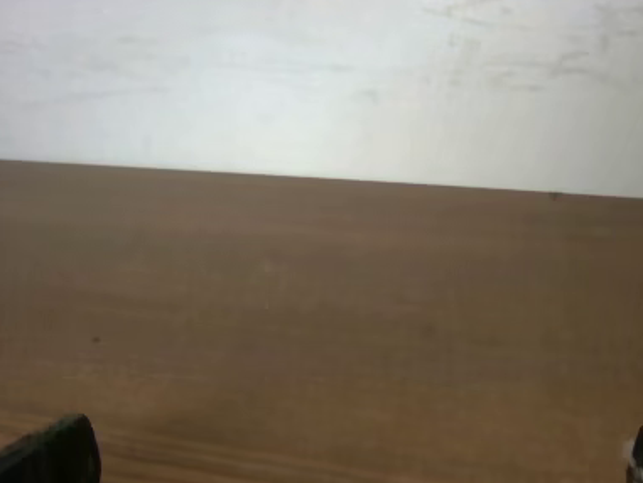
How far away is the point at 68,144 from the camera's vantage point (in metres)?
0.693

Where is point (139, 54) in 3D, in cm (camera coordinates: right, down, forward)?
(-19.8, -20.5, 62.0)

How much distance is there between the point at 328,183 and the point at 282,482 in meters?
0.394

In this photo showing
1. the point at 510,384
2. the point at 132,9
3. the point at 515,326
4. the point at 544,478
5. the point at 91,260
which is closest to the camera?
the point at 544,478

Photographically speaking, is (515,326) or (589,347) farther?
(515,326)

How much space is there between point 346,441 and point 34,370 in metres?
0.213

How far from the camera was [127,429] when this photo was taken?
1.062 ft

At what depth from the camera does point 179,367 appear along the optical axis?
14.50 inches

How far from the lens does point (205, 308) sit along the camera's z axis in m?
0.425

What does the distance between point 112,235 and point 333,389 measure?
0.294m

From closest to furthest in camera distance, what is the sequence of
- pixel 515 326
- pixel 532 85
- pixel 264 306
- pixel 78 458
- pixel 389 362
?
pixel 78 458, pixel 389 362, pixel 515 326, pixel 264 306, pixel 532 85

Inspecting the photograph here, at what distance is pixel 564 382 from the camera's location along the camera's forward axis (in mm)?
339

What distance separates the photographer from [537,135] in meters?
0.571

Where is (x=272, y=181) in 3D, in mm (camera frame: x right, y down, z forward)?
(-54, -69, 638)

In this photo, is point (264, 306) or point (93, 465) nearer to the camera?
point (93, 465)

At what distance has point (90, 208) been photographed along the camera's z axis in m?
0.586

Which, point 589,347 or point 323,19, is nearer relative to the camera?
point 589,347

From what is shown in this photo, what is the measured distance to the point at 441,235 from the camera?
1.685ft

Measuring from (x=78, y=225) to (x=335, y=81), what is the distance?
0.297 meters

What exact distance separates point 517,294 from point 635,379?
0.110 metres

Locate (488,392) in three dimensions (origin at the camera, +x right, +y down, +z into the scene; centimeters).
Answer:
(10.5, 9.5, 33.5)

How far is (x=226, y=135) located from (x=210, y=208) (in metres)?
0.110

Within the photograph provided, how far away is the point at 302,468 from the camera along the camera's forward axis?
0.293 m
